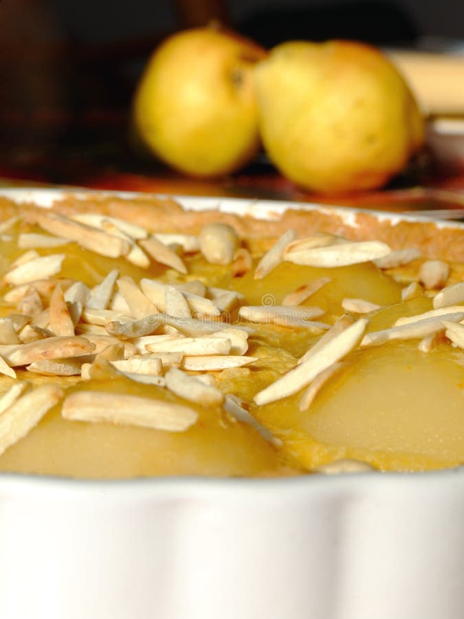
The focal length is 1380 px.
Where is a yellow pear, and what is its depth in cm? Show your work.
Location: (335, 115)
Edge pixels: (257, 68), (408, 157)
Span in the image = √((408 − 257)² + (157 − 68)²) = 175 px
True span ≈ 7.7 cm
Distance = focal length × true span ÷ span in the image = 1380 × 7.7 ÷ 175 = 60.7 cm
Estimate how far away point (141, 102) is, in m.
0.66
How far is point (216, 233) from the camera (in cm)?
46.4
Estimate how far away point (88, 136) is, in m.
0.75
